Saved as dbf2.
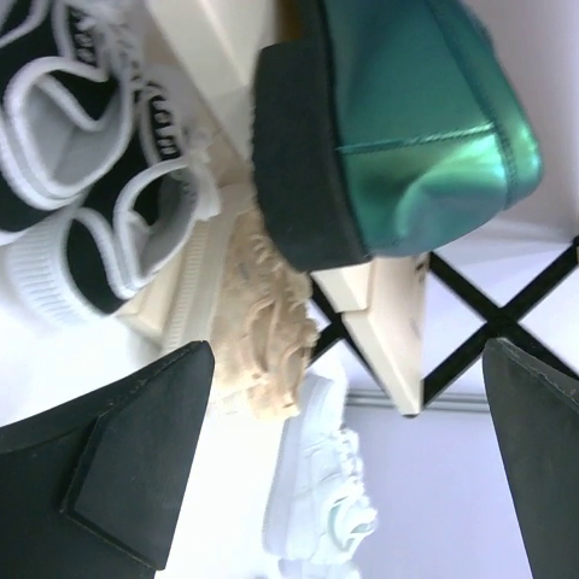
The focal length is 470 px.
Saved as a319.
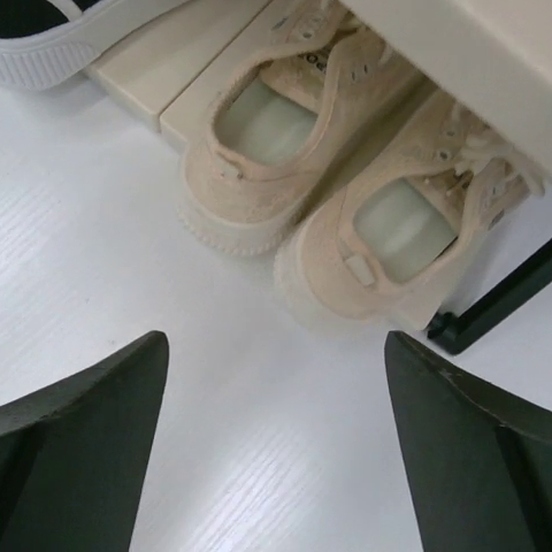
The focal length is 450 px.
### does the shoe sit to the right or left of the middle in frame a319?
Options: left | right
left

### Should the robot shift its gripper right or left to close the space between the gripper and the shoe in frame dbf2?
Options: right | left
right

